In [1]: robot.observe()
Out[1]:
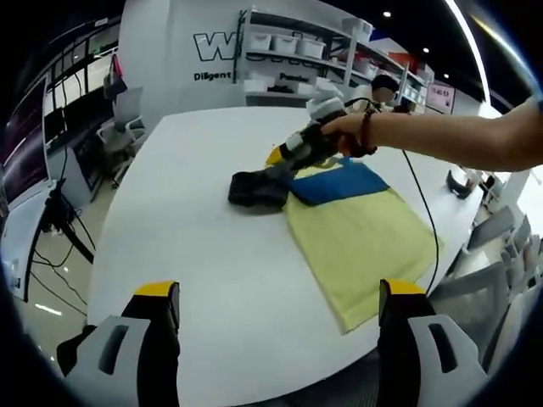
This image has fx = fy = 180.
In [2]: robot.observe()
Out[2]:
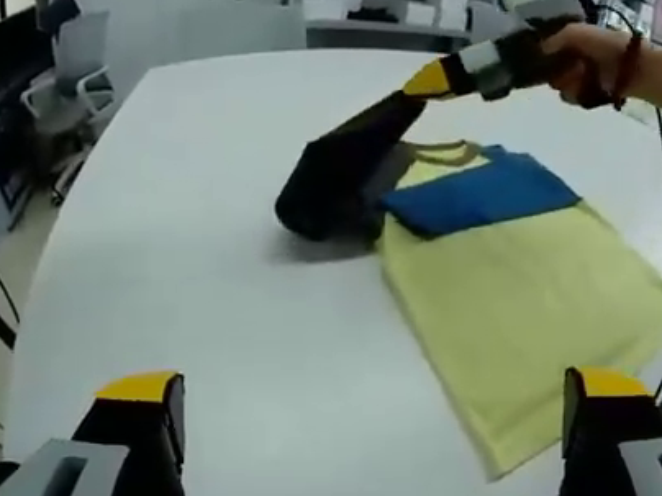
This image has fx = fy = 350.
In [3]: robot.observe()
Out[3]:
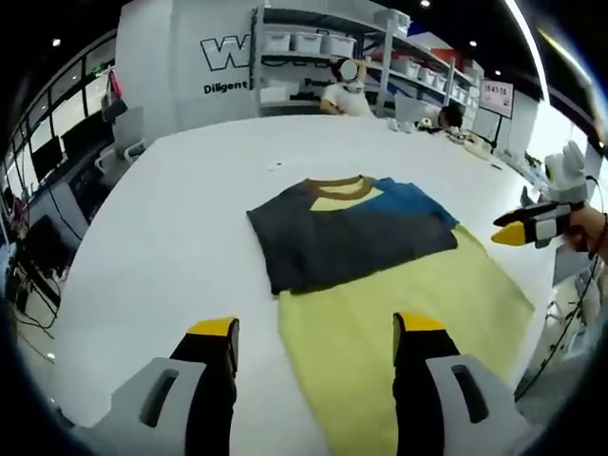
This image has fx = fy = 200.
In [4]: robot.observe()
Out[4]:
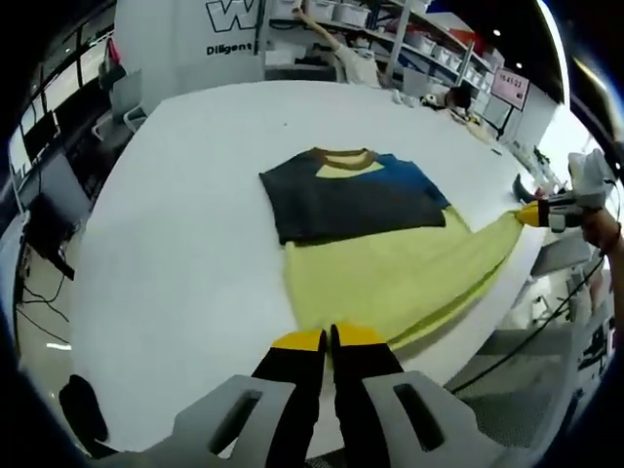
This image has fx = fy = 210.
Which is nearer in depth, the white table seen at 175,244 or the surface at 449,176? The white table seen at 175,244.
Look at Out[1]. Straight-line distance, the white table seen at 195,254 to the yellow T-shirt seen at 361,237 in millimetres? 295 millimetres.
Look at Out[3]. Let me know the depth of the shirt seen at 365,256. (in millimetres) 241 millimetres.
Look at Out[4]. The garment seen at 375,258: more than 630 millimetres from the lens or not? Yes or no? No.
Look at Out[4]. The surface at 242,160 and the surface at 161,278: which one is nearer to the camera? The surface at 161,278.
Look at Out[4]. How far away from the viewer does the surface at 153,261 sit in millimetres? 214 millimetres.
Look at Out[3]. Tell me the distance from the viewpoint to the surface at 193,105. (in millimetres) 752 millimetres.
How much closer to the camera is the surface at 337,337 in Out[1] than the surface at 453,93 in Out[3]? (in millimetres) 2064 millimetres.
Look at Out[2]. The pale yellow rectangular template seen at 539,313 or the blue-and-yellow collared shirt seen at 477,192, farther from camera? The blue-and-yellow collared shirt.
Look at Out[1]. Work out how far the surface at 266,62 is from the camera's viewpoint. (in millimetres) 2110 millimetres.
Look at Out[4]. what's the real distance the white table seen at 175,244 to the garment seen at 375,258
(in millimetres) 273 millimetres.
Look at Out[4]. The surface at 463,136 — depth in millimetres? 779 millimetres.
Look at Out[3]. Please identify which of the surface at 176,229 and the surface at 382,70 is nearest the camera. The surface at 176,229.
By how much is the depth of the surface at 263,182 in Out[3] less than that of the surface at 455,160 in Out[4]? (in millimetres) 162 millimetres.
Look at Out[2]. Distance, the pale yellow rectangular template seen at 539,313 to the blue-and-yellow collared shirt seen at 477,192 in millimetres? 194 millimetres.
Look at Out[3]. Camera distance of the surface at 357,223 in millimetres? 288 millimetres.
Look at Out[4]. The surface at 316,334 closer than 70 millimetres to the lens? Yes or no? No.
